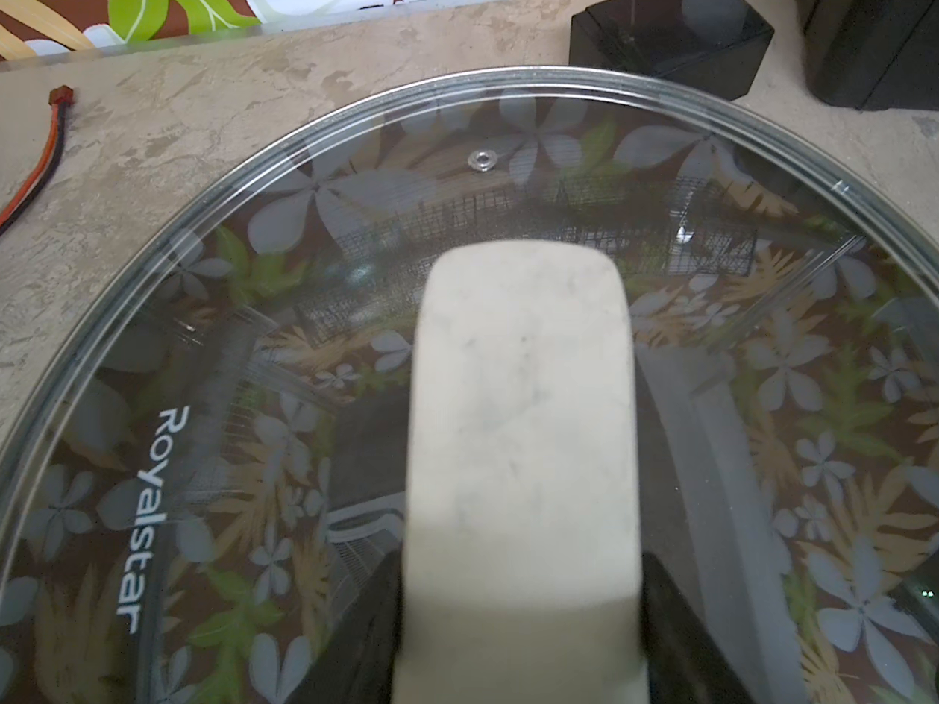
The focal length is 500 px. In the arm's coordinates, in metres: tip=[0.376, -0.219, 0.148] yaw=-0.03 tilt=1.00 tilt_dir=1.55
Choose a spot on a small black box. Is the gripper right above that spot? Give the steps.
Small black box: pixel (667, 33)
Where the gripper would land: (527, 582)
Gap right in the picture ≈ 0.082 m
Gap up in the picture ≈ 0.272 m
Picture right, in the arm's axes = (cos(yaw), sin(yaw)) = (cos(-0.03), sin(-0.03)) = (1.000, -0.030)
Picture up, in the arm's axes = (-sin(yaw), cos(yaw)) = (0.030, 1.000)
Move = gap right × picture right + gap up × picture up = 0.082 × (1.000, -0.030) + 0.272 × (0.030, 1.000) = (0.090, 0.270) m
New position = tip + move = (0.376, -0.219) + (0.090, 0.270) = (0.466, 0.051) m
Distance to move = √(0.090² + 0.270²) = 0.285 m
Lined up (within 0.02 m)? 0.285 ≥ 0.02, so no
